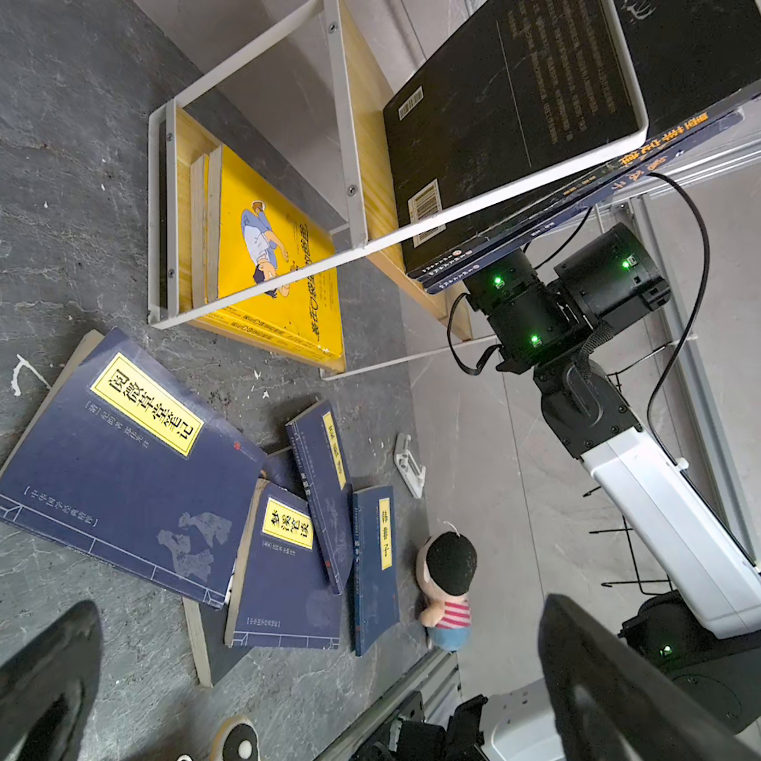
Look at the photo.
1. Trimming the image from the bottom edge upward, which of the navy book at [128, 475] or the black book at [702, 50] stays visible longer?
The black book.
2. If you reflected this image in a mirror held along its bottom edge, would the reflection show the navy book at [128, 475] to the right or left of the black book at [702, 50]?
Left.
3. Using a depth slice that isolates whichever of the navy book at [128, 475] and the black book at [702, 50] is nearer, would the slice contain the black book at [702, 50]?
Yes.
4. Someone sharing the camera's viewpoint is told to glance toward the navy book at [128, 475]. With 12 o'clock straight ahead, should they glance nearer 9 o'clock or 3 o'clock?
9 o'clock.
